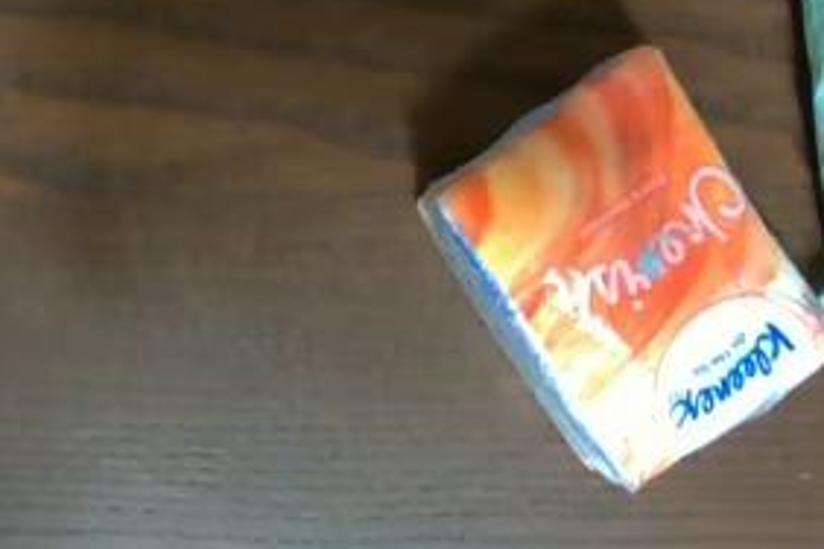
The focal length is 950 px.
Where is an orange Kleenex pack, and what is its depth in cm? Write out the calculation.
Location: (658, 319)
Edge pixels: (528, 117), (727, 426)
Apparent size = √((727 - 528)² + (426 - 117)²) = 368 px
Physical size ≈ 7.2 cm
Distance = focal length · physical size / apparent size = 950 · 7.2 / 368 = 18.6 cm
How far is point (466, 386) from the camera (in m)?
0.214
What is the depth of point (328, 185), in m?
0.207
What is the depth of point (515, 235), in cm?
18.0
